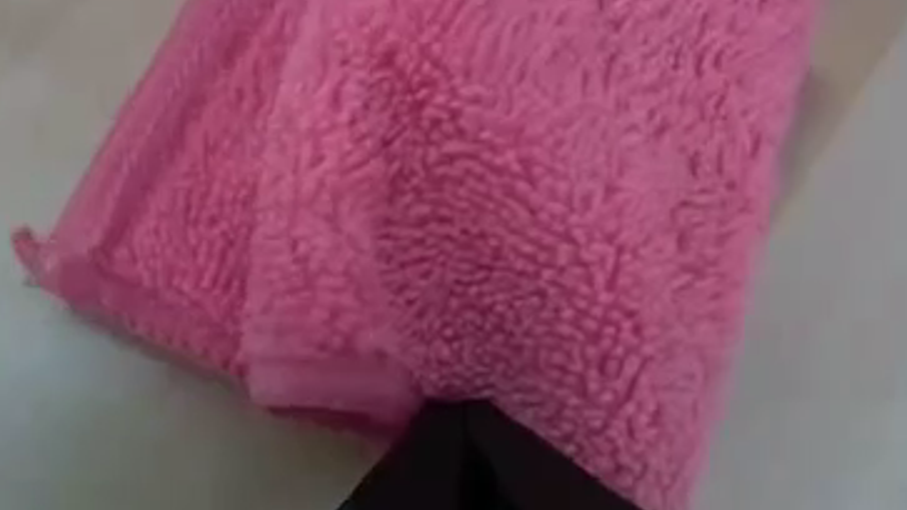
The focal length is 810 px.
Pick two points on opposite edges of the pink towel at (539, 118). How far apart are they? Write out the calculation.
Real size ≈ 8.4 cm
Opposite edges: (179, 21), (772, 182)
Size in pixels = sqrt((772 - 179)^2 + (182 - 21)^2) = 614 px
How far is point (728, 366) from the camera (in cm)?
11.4
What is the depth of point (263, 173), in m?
0.10
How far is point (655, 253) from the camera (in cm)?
10.4
